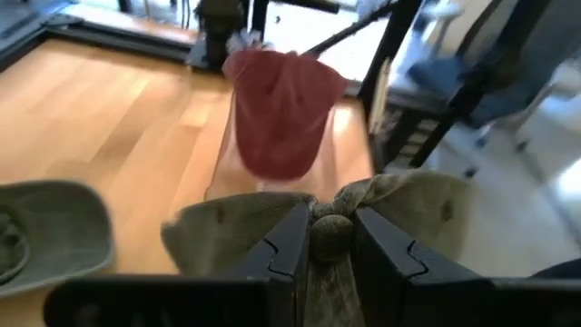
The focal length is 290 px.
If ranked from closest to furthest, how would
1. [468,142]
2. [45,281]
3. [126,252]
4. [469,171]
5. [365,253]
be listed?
[365,253]
[45,281]
[126,252]
[469,171]
[468,142]

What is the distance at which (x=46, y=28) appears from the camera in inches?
24.80

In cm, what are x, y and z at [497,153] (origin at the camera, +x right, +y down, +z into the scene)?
(150.4, -10.0, 215.0)

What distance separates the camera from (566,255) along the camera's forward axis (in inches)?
63.53

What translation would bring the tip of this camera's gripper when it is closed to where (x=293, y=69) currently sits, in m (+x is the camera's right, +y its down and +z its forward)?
(-0.010, -0.150, 0.287)

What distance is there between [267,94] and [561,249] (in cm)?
205.6

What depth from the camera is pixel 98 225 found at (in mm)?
379

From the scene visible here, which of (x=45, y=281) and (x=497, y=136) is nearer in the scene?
(x=45, y=281)

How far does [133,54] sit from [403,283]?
0.769 meters

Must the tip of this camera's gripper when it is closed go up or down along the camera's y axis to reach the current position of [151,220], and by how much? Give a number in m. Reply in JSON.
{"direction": "down", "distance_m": 0.056}

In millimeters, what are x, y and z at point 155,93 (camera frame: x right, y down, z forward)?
(-279, -149, 592)

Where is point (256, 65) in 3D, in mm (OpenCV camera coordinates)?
(-49, -134, 390)

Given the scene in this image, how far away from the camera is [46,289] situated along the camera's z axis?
12.97 inches

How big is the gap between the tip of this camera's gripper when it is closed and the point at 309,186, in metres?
0.406

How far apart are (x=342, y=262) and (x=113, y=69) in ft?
2.271

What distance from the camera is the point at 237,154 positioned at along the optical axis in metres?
0.528

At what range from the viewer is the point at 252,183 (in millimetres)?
493

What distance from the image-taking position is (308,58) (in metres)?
0.408

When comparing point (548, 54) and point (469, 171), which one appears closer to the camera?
point (548, 54)

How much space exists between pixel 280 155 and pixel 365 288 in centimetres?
40.3

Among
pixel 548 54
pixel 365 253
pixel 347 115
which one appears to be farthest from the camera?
pixel 548 54

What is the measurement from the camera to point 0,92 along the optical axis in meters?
0.510

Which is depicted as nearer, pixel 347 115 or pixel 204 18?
pixel 204 18

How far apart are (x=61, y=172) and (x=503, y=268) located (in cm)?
181.5

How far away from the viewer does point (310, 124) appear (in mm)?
440

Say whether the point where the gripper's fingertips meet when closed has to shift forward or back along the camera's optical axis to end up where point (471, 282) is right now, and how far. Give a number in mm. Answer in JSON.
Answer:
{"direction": "back", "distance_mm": 74}

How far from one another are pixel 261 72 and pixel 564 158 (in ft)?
9.502
